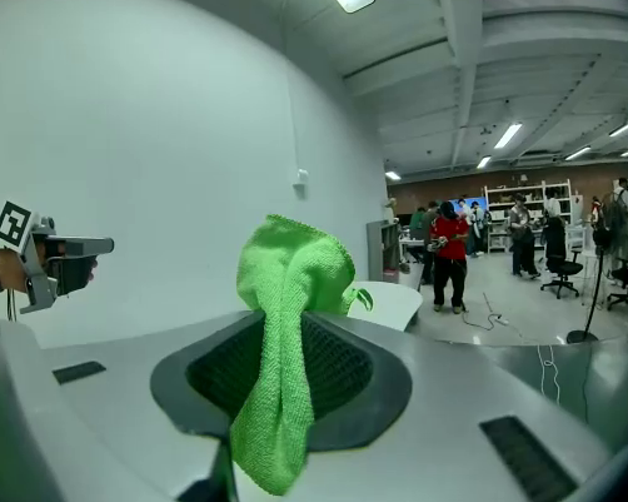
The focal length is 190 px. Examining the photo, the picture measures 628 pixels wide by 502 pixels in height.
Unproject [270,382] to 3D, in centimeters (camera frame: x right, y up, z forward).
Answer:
(-2.2, -7.6, 9.8)

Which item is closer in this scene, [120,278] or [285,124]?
[120,278]

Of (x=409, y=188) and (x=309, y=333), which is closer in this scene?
(x=309, y=333)

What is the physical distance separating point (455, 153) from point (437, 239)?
2901 millimetres

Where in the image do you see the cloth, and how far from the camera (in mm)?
(284, 331), 105 mm

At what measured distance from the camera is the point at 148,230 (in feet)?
1.42

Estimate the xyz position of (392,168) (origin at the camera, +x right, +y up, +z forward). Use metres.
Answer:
(2.012, 2.003, 4.354)

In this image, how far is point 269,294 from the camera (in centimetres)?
11.0

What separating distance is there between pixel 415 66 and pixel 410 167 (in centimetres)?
366.8

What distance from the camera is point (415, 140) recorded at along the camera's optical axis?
123.31 inches

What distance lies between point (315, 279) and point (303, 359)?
0.05 meters

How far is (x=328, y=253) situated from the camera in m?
0.12

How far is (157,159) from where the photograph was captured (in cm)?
42.3

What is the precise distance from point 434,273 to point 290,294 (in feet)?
9.97

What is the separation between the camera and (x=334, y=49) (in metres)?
1.12

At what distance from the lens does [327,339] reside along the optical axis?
88 mm

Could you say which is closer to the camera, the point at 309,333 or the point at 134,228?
the point at 309,333

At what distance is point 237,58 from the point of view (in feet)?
1.92
